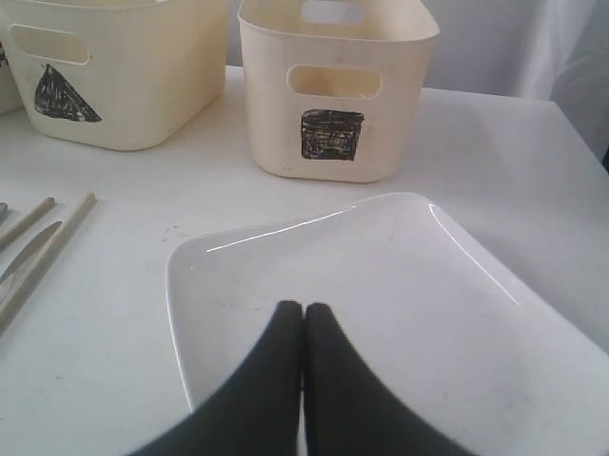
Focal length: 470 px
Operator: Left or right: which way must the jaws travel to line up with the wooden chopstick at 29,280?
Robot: Left
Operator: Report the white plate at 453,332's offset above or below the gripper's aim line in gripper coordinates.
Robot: Down by 119 millimetres
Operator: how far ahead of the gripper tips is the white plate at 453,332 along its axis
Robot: 169 millimetres
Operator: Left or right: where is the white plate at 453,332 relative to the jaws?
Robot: Right
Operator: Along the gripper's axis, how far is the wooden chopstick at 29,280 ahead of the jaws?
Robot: 201 millimetres
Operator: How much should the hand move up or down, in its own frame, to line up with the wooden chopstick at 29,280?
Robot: Down by 95 millimetres
